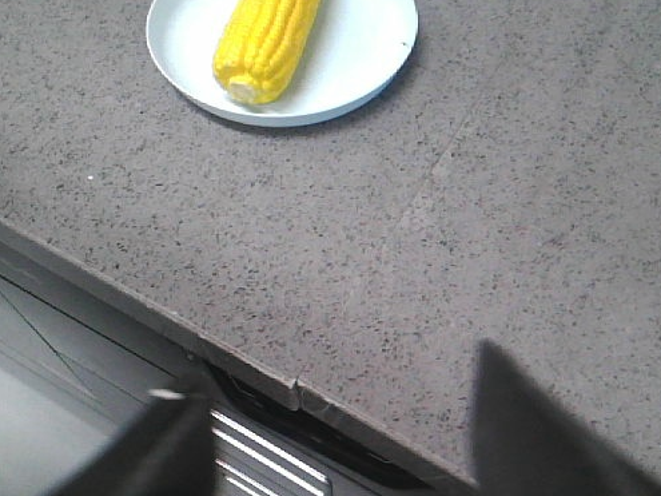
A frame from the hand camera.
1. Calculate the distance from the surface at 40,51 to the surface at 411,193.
0.279 metres.
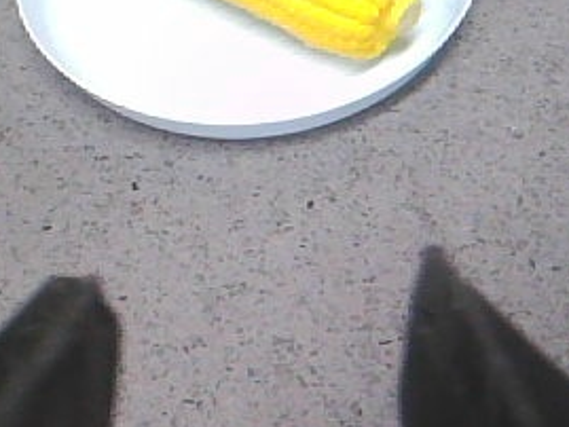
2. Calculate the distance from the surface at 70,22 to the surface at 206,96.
0.067 metres.
